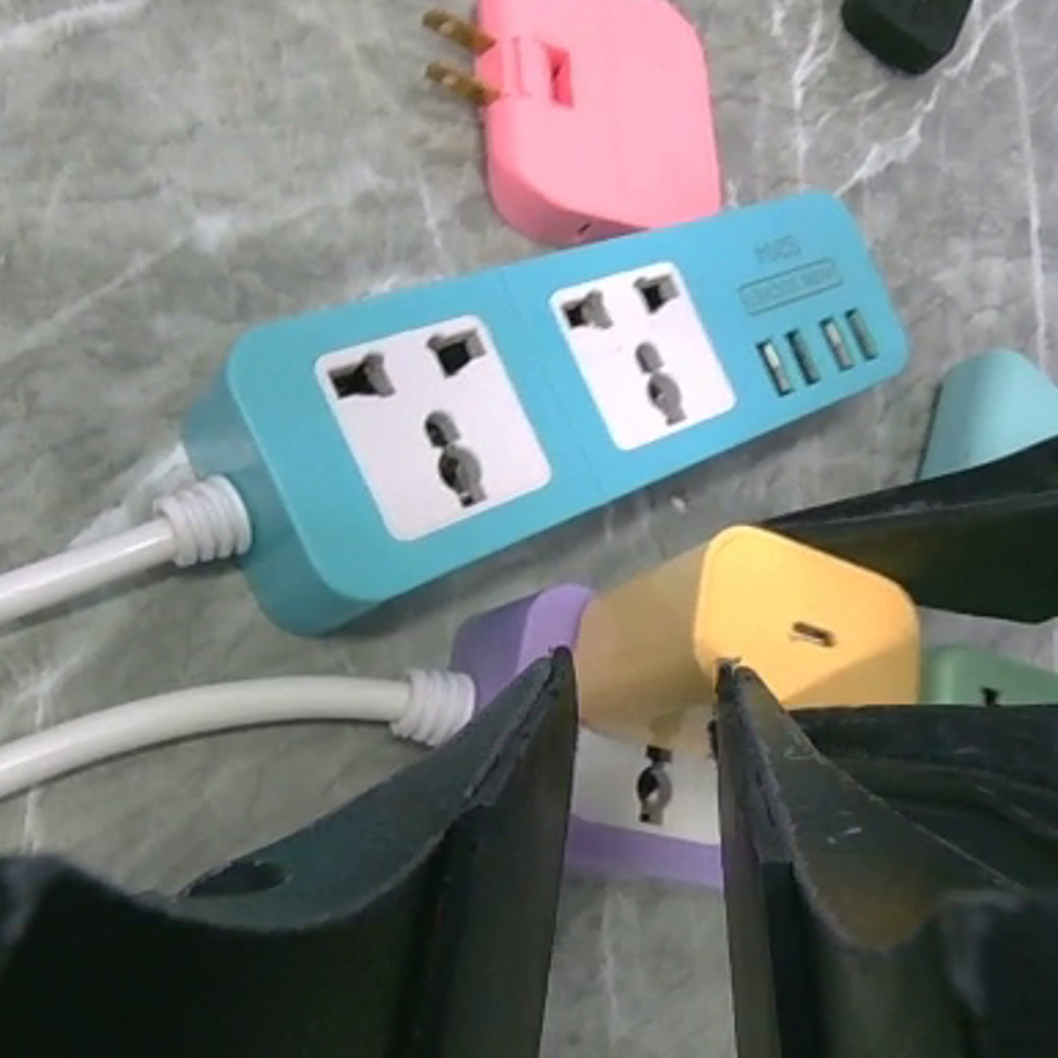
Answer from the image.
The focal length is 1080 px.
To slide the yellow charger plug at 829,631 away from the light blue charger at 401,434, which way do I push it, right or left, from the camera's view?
right
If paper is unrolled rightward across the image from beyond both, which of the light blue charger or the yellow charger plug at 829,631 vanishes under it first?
the light blue charger
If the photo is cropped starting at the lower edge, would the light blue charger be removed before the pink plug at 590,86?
yes
